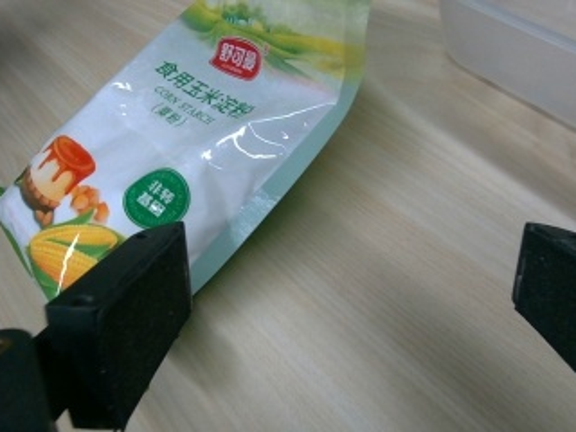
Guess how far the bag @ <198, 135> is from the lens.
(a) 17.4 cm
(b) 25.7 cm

(a) 17.4 cm

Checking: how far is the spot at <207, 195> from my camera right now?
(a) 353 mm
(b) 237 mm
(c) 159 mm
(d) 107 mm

(c) 159 mm

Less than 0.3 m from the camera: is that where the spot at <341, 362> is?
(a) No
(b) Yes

(b) Yes

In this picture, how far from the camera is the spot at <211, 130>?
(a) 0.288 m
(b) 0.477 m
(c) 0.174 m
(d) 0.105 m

(c) 0.174 m

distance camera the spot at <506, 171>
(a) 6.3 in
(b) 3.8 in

(a) 6.3 in

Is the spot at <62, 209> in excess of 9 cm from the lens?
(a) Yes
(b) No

(a) Yes

